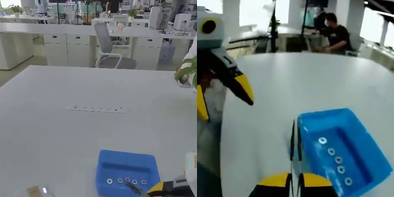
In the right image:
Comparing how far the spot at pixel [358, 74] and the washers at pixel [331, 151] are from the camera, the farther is the spot at pixel [358, 74].
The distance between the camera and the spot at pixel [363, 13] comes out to 275.7 centimeters.
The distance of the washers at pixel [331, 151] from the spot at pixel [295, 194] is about 10.9 centimeters.
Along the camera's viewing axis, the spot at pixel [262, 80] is 44.1 centimeters out.
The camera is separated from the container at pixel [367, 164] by 18.9 centimeters.
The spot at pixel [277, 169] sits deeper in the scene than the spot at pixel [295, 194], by 3.3 centimeters.
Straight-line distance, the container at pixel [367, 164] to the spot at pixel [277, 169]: 16.9 centimeters.
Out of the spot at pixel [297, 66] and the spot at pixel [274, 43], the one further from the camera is the spot at pixel [274, 43].
